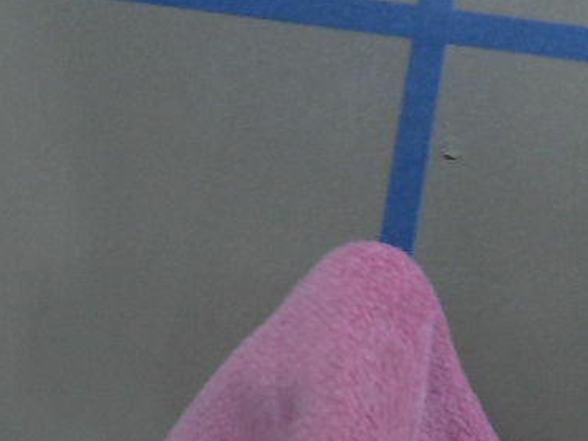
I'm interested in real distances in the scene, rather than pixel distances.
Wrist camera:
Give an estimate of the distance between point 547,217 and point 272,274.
8.2 centimetres
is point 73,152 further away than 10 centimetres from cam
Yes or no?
Yes
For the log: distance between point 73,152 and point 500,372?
14.4 centimetres
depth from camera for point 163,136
22.3 centimetres
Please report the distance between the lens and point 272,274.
21.9 centimetres
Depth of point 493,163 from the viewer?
22.0 centimetres
